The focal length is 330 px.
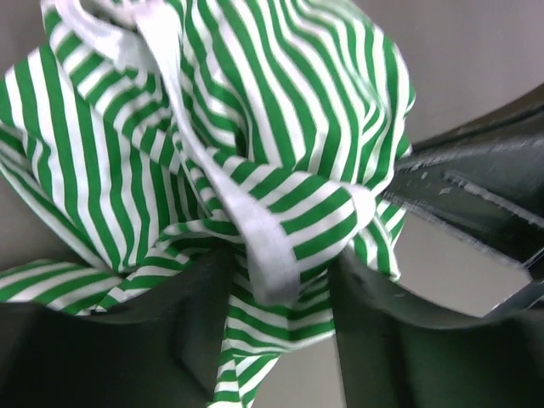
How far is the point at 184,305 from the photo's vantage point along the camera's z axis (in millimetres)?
79

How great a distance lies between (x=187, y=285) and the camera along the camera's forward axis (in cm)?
9.3

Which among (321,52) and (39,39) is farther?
(39,39)

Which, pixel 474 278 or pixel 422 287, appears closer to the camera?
pixel 422 287

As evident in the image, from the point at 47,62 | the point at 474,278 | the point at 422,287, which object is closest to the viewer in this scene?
the point at 47,62

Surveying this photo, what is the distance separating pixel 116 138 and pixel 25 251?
6.6 cm

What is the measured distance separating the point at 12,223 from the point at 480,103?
353mm

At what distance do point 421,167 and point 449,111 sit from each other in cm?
16.7

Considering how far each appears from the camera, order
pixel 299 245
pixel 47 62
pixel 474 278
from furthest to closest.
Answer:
pixel 474 278
pixel 47 62
pixel 299 245

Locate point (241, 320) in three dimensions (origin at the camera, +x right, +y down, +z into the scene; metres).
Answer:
(-0.015, 0.049, 0.139)

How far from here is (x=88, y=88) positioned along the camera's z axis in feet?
0.461

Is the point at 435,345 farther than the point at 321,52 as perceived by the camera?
No

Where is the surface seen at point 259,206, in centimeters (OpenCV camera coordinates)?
(-0.6, 0.1, 11.2)

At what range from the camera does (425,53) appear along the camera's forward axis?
0.875 feet

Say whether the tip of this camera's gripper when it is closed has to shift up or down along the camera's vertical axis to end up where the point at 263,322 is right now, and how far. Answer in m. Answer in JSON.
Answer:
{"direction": "down", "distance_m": 0.030}

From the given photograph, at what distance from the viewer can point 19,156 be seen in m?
0.148

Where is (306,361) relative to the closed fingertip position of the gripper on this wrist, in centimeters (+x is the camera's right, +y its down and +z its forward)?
(1.8, 8.2, 6.3)

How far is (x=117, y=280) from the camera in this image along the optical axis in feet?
0.485

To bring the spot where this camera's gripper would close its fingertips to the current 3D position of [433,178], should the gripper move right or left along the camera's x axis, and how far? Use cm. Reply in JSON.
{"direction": "right", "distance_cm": 6.9}

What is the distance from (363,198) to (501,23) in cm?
32.0

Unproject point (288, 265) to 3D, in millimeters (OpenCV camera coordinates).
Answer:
(4, 21, 113)

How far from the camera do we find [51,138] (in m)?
0.141

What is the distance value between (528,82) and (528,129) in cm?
27.5

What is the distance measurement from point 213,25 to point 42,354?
0.117 m

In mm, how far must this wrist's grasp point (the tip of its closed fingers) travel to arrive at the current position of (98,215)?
83

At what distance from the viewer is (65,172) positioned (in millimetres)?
145

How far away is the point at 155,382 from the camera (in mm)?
64
